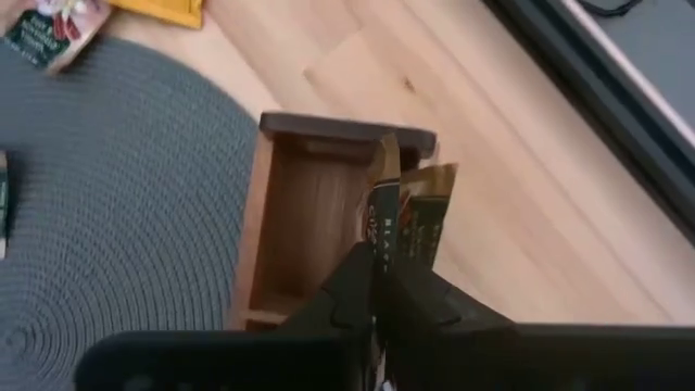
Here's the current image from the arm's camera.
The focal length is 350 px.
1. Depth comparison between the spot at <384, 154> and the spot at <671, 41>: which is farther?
The spot at <671, 41>.
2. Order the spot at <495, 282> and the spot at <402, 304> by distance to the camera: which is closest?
The spot at <402, 304>.
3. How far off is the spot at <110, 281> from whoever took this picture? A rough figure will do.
203 mm.
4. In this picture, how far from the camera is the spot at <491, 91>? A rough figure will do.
199 mm.
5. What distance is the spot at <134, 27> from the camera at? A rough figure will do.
217 mm.
